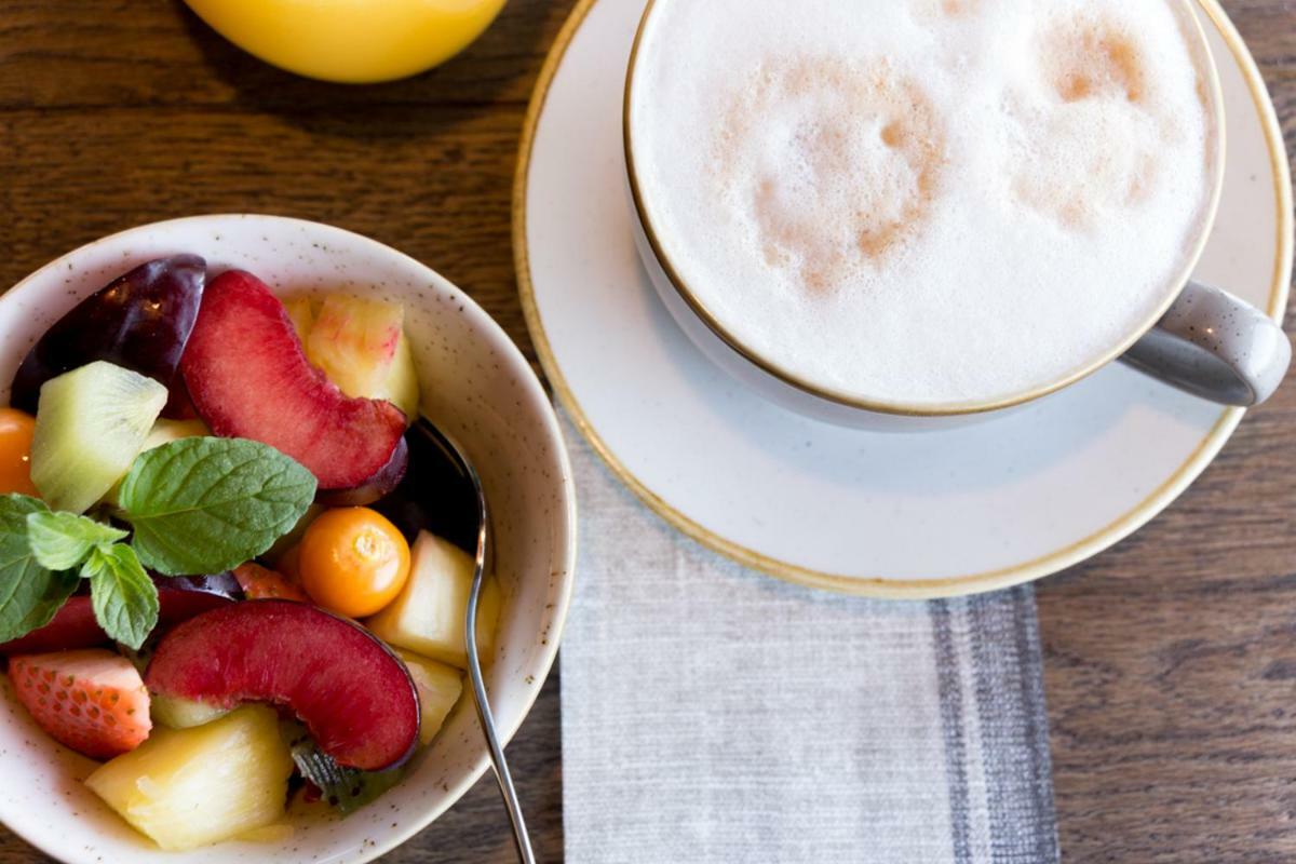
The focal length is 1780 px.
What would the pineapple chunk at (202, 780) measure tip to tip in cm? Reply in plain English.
It's about 3.5cm long.

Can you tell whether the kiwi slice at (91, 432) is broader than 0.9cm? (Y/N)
Y.

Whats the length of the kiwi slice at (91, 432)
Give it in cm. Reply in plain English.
It measures roughly 2.8cm.

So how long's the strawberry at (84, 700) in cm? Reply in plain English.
2.8cm or so.

